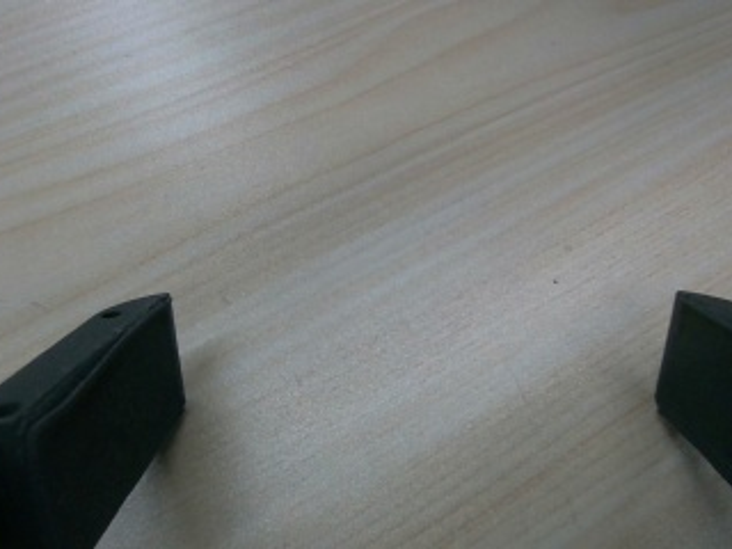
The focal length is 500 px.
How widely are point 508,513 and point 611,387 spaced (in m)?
0.041

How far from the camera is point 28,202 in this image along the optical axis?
0.504ft

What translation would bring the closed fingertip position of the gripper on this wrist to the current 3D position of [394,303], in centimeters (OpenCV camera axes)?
(-0.5, 0.0, 2.1)

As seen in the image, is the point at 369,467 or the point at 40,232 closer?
the point at 369,467

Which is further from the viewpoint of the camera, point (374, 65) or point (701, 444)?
point (374, 65)

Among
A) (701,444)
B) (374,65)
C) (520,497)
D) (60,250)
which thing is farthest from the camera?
(374,65)

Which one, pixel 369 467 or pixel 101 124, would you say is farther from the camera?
pixel 101 124

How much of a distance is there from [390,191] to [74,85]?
12.1cm

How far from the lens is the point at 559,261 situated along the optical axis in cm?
13.9

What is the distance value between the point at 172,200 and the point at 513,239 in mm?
103

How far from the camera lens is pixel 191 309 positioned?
13.5 cm

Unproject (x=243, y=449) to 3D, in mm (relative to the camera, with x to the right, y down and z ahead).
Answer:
(-29, 41, 118)

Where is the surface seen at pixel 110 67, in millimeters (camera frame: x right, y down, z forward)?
(-92, -75, 181)

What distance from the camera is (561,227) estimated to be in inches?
5.69

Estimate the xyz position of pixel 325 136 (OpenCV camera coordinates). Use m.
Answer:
(-0.013, -0.045, 0.163)

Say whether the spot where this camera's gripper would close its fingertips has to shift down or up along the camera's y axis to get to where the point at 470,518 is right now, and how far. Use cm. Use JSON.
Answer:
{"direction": "down", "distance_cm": 4.7}

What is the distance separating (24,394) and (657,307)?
0.461 feet

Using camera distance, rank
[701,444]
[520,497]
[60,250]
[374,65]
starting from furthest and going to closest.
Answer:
[374,65] → [60,250] → [520,497] → [701,444]

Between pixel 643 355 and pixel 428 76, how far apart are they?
115mm

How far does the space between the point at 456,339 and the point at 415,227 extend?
0.118ft

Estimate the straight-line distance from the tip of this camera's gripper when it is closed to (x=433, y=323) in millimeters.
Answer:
20

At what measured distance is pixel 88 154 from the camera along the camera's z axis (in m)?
0.162

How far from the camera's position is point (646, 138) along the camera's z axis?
160 millimetres

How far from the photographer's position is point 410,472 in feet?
0.376

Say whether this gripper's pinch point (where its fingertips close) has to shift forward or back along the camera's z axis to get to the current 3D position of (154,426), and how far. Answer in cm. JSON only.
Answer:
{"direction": "back", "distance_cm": 2.6}

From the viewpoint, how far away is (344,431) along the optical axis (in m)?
0.119

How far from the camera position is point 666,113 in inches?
6.47
